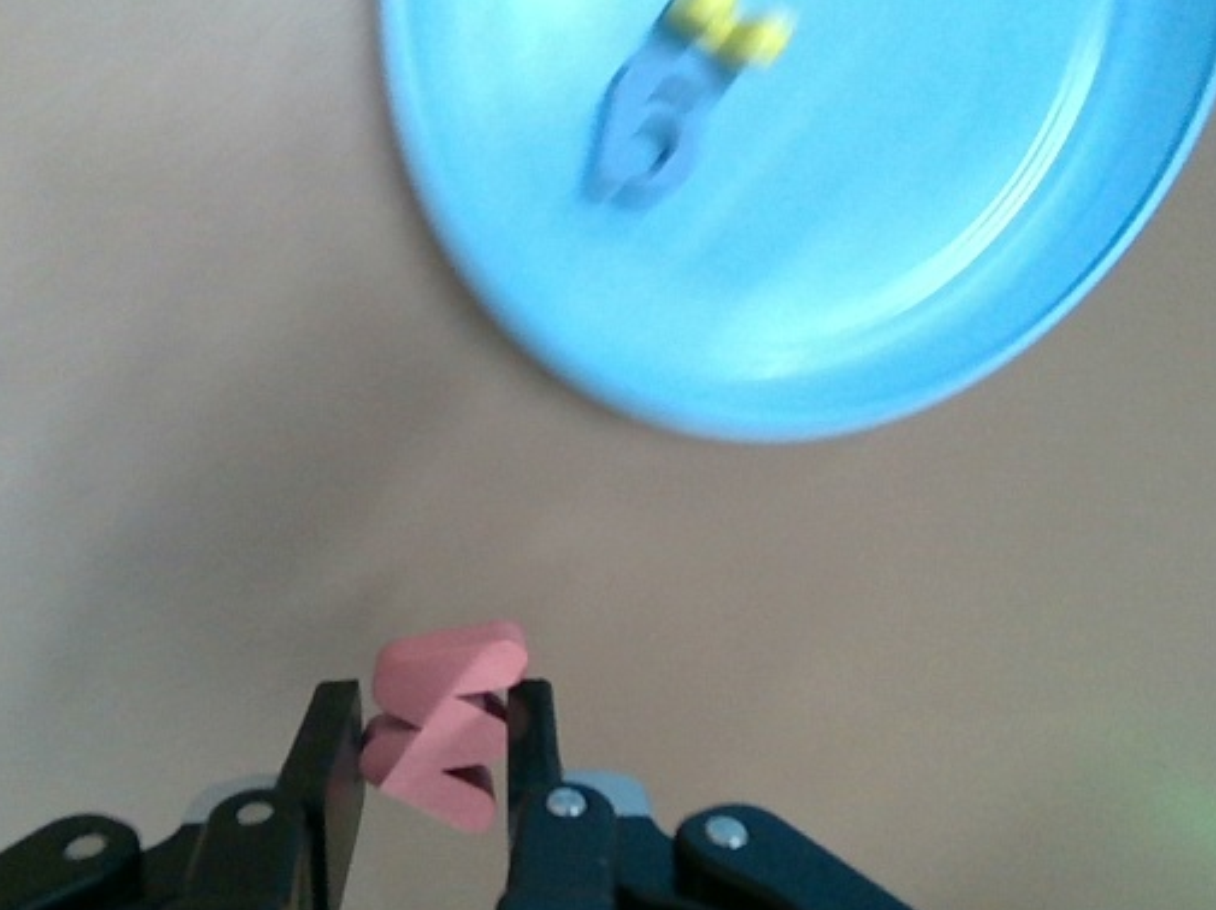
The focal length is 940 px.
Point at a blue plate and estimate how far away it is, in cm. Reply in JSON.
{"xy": [971, 290], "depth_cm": 23.9}
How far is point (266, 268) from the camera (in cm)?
21.7
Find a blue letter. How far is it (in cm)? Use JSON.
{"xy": [653, 121], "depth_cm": 21.6}
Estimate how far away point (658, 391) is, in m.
0.22
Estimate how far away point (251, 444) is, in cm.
23.0
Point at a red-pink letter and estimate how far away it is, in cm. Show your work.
Location: (441, 730)
Edge pixels: (420, 809), (459, 628)
Span in the image = sqrt((459 - 420)**2 + (809 - 628)**2) = 185 px
Physical span ~ 3.0 cm
Depth = focal length * physical span / span in the image = 940 * 3.0 / 185 = 15.2 cm
